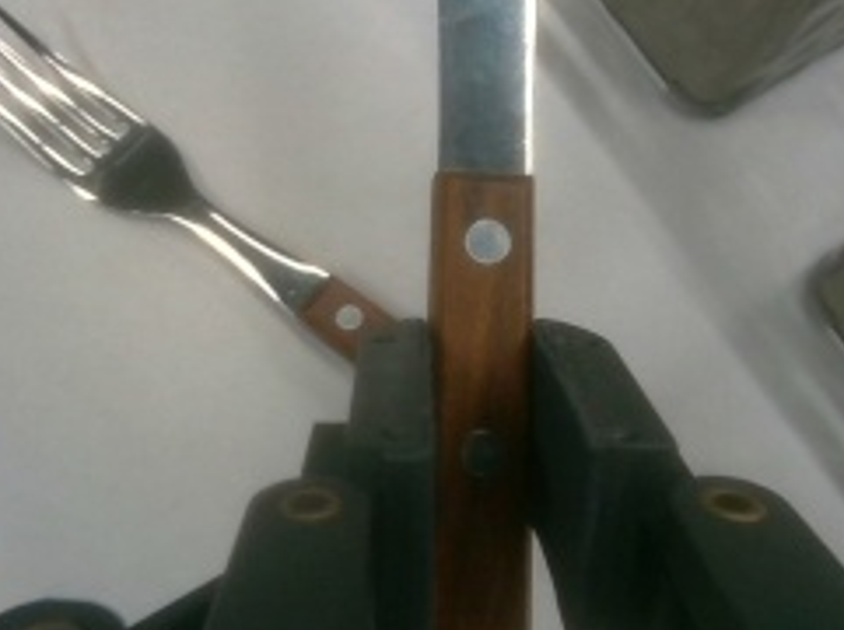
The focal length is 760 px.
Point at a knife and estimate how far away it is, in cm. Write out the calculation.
Pixel: (478, 365)
Opposite edges: (434, 328), (532, 329)
Apparent size = sqrt((532 - 434)^2 + (329 - 328)^2) = 98 px
True size ≈ 1.1 cm
Distance from the camera = focal length * true size / apparent size = 760 * 1.1 / 98 = 8.5 cm
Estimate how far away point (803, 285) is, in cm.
18.6
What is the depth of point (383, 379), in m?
0.082
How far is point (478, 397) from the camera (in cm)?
8.4
